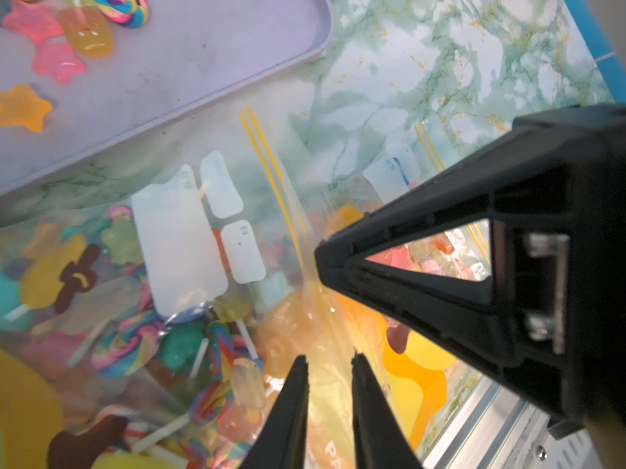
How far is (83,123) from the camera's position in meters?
0.145

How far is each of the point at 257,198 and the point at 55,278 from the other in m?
0.100

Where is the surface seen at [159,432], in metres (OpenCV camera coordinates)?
(-0.066, 0.080, 0.121)

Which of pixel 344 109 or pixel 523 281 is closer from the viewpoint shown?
pixel 523 281

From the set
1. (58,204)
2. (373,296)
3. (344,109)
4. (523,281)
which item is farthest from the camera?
(344,109)

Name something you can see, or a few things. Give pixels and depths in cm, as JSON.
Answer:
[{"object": "bag", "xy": [181, 243], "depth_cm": 12.6}]

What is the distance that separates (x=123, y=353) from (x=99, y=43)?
0.508ft

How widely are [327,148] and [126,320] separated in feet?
0.491

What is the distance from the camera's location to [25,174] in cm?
13.7

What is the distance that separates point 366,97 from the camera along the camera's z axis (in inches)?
8.08

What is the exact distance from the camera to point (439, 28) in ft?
0.784

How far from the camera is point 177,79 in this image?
0.529ft

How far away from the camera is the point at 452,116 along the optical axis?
0.232m

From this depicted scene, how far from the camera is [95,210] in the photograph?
0.138m

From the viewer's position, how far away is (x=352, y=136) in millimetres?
198

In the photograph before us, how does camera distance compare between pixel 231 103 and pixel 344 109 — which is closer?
pixel 231 103

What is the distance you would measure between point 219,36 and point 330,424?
0.228 m

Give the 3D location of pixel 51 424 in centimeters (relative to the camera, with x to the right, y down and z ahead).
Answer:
(-10.2, 6.9, 11.2)
